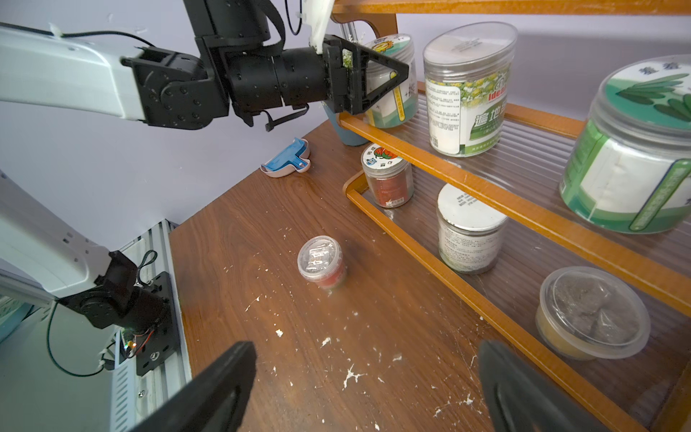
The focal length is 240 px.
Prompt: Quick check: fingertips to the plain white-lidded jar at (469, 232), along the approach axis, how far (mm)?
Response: Approx. 183mm.

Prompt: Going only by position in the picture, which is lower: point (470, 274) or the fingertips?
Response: The fingertips are lower in the picture.

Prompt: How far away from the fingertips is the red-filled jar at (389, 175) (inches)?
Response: That's about 13.1in.

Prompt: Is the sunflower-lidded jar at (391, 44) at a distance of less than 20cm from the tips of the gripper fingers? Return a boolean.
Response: false

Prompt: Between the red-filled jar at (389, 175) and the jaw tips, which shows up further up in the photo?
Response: The red-filled jar at (389, 175) is further up in the photo.

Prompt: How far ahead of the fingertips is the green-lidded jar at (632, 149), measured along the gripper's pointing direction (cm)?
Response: 9.2cm in the pointing direction.

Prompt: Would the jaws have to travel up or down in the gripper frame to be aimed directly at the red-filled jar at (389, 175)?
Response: It's down in the gripper's frame.

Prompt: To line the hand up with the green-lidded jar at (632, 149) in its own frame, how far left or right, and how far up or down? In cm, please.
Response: Move 17.2cm to the right and 5.6cm up.

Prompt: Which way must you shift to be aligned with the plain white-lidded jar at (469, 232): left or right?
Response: Right, no doubt.

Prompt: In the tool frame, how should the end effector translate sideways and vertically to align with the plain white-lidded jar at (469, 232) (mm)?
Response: You'd move 129mm to the right and 52mm down.

